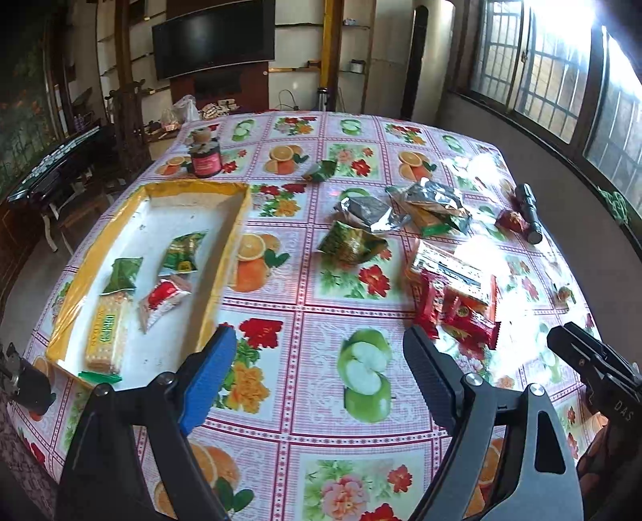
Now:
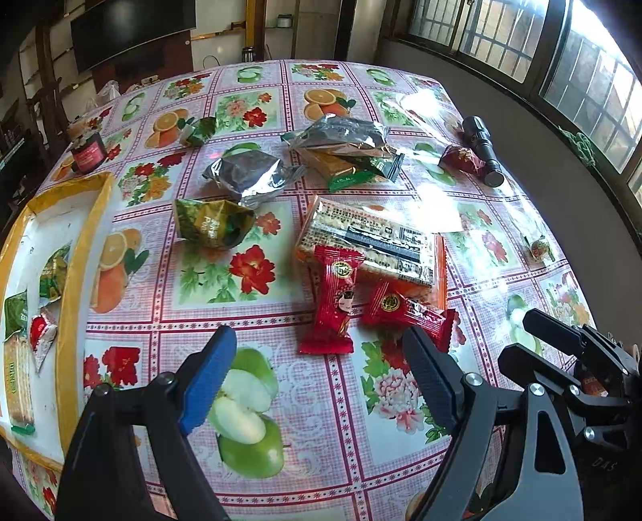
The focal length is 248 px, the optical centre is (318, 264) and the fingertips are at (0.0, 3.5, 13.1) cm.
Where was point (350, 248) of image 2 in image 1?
[442, 274]
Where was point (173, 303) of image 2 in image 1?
[315, 293]
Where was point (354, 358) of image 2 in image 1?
[438, 344]
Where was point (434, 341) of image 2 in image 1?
[486, 339]
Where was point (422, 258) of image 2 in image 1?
[482, 287]
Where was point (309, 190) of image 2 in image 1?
[409, 234]
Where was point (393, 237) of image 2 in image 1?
[465, 271]
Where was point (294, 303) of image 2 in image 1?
[402, 305]
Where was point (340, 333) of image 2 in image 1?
[434, 326]
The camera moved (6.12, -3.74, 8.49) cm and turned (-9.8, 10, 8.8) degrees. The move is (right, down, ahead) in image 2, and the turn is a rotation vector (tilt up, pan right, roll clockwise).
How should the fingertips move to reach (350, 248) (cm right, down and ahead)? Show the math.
Match in image 1: (442, 274)
Lens distortion: too large to triangulate
Depth: about 17.3 cm
Right of the camera = (x - centre x) * depth / focal length = (350 - 318) * 17.3 / 248 = 2.2 cm
Down from the camera = (y - centre y) * depth / focal length = (248 - 264) * 17.3 / 248 = -1.1 cm
Offset = (right, down, depth) - fingertips = (2.2, -1.1, 17.3) - (0.0, 3.5, 13.1) = (2.2, -4.6, 4.2) cm
If I closed now, would that point be between the fingertips? no
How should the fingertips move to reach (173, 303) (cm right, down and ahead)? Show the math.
Match in image 1: (315, 293)
Lens distortion: too large to triangulate
Depth: about 15.6 cm
Right of the camera: about -10.5 cm
Down from the camera: about 2.8 cm
Offset = (right, down, depth) - fingertips = (-10.5, 2.8, 15.6) - (0.0, 3.5, 13.1) = (-10.5, -0.7, 2.5) cm
If I closed now, would that point be between the fingertips? no
